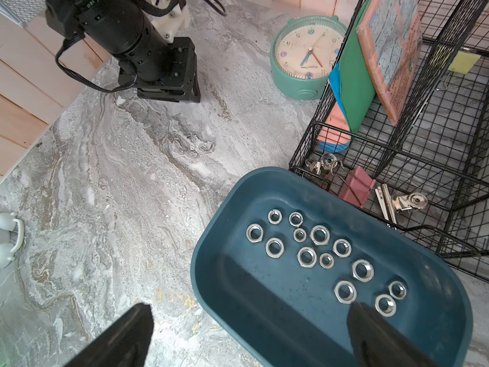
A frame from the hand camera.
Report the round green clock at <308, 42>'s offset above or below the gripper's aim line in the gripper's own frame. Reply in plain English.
The TCP, moving up or down in the gripper's frame to center on the round green clock at <308, 42>, needs to go 13.2 centimetres up.

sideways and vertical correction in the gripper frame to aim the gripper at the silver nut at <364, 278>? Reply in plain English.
The alignment correction needed for the silver nut at <364, 278> in the tool frame is 13.0 centimetres to the right and 11.2 centimetres down.

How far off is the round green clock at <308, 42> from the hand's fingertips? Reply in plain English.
The separation between the fingertips and the round green clock at <308, 42> measures 38.1 centimetres.

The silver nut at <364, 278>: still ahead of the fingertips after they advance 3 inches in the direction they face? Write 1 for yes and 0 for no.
1

